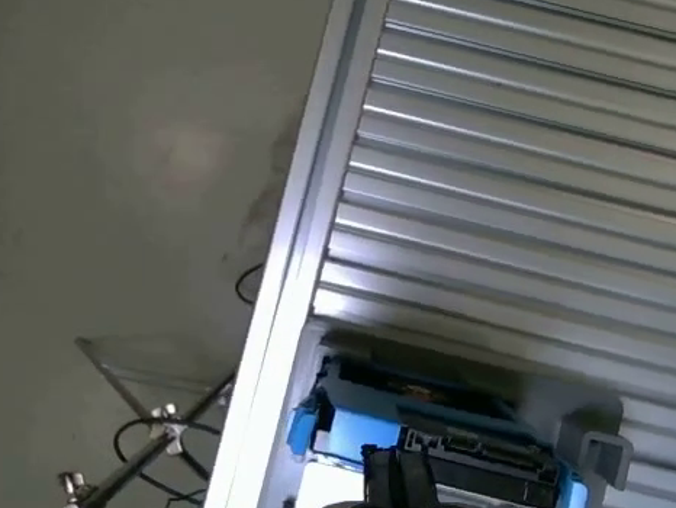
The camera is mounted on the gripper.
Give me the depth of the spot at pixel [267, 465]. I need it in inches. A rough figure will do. 15
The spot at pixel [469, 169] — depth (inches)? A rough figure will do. 15
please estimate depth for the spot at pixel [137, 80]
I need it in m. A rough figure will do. 1.28
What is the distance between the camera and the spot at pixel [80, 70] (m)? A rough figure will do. 1.29
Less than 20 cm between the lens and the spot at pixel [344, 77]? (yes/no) no
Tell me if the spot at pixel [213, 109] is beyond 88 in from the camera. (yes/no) no
